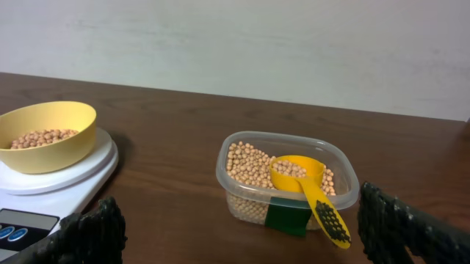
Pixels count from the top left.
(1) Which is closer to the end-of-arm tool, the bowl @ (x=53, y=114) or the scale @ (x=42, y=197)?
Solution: scale
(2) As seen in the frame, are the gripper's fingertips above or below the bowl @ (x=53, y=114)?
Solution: below
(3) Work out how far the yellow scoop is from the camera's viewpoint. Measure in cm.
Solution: 26.0
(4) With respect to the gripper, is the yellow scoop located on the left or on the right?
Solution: right
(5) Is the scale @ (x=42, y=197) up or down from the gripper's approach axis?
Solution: down
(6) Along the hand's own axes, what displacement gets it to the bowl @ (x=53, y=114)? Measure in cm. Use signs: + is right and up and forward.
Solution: [-26.1, -4.9, 24.6]
